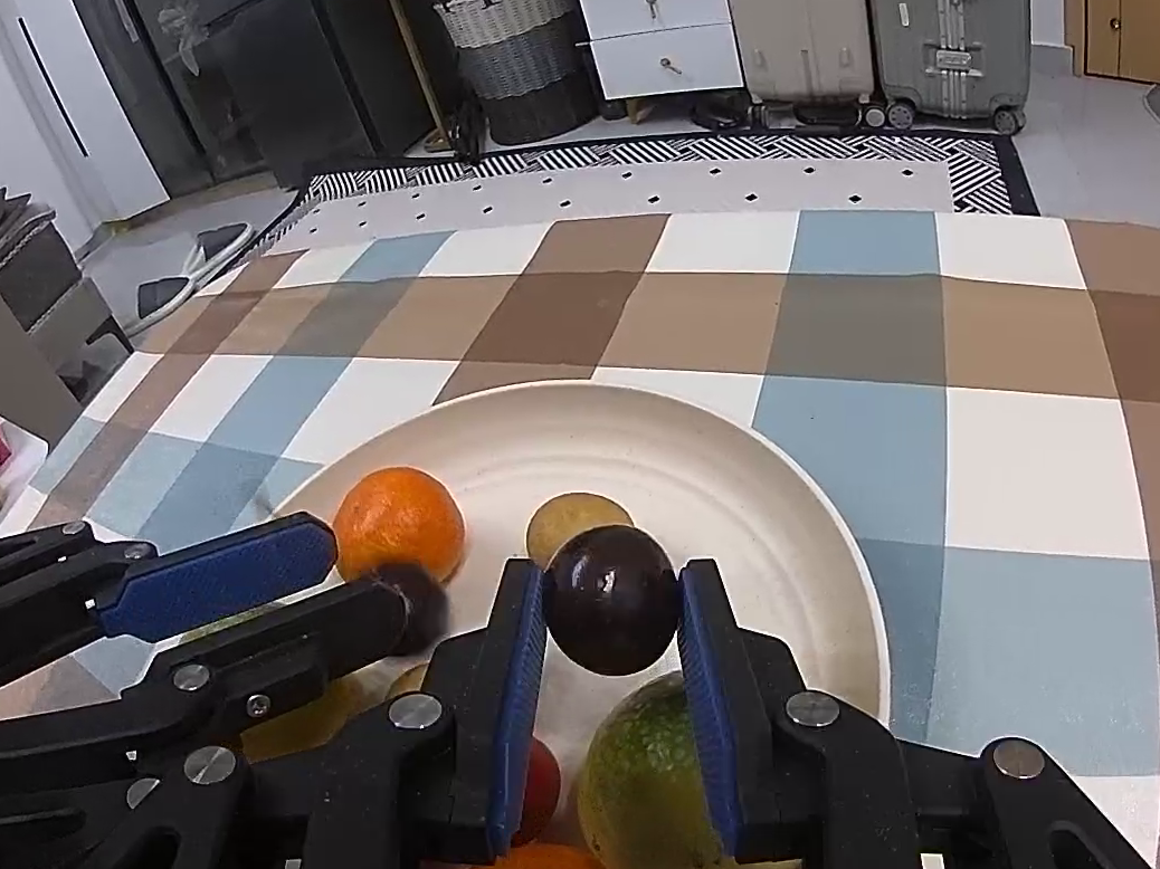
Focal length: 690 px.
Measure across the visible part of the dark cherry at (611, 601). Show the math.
Actual size: about 2.8 cm
Edges: (611, 525), (611, 674)
Apparent size = 674 - 525 = 149 px
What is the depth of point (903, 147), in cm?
150.5
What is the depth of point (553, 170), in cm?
182.1
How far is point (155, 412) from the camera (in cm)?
38.3
